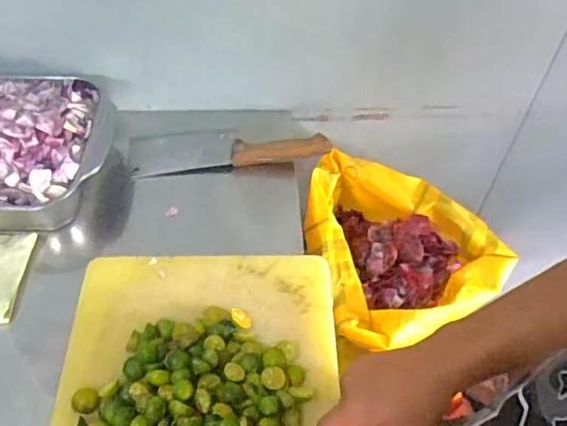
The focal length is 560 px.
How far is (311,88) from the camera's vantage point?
2.930 ft

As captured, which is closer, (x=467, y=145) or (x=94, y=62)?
(x=94, y=62)

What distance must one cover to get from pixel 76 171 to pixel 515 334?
0.539 metres

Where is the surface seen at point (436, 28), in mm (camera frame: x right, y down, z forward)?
(218, -264, 816)

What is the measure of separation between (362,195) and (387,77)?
7.39 inches

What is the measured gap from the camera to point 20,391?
1.947 ft

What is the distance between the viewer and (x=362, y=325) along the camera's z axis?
0.741 meters

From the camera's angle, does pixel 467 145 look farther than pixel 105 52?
Yes

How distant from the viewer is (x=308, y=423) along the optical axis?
0.573 metres

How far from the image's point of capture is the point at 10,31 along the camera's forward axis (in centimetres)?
78.4

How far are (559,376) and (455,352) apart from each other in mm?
238

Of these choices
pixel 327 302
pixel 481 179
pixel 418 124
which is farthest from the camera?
pixel 481 179

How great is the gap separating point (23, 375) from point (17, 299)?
0.352 feet

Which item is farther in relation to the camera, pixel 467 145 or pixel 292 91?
pixel 467 145

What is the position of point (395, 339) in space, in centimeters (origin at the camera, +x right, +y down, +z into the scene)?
(14.3, 16.1, 72.4)

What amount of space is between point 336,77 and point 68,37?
1.314ft

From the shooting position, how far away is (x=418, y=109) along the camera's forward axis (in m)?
0.966

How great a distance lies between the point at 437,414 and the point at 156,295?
13.59 inches

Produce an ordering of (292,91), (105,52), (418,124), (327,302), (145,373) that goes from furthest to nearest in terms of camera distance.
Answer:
(418,124) → (292,91) → (105,52) → (327,302) → (145,373)

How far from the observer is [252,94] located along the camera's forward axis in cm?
89.2

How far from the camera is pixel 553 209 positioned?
113.5 centimetres

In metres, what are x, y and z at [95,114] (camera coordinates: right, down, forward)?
(-0.271, -0.142, 0.789)

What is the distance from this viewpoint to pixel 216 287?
2.218 feet
